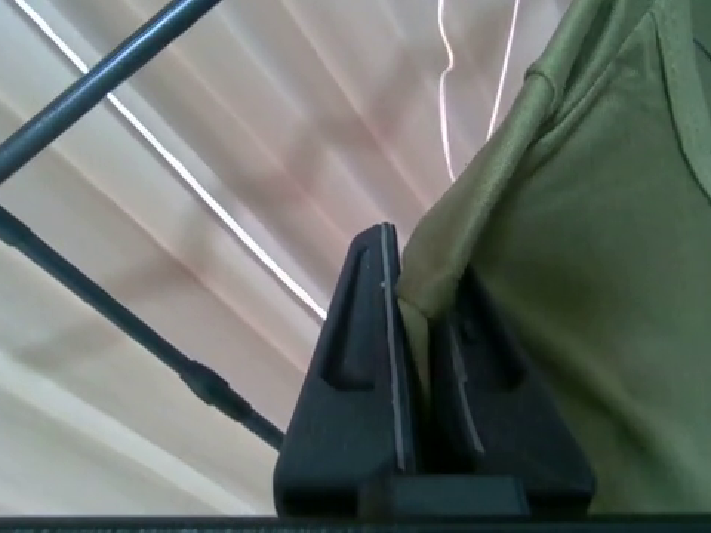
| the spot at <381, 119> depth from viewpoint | 77.9 centimeters |
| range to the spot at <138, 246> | 78.3 centimeters |
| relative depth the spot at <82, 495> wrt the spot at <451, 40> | 19.0 centimeters |
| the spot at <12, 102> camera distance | 67.2 centimeters |
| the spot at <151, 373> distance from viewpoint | 86.9 centimeters |
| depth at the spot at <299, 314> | 91.2 centimeters |
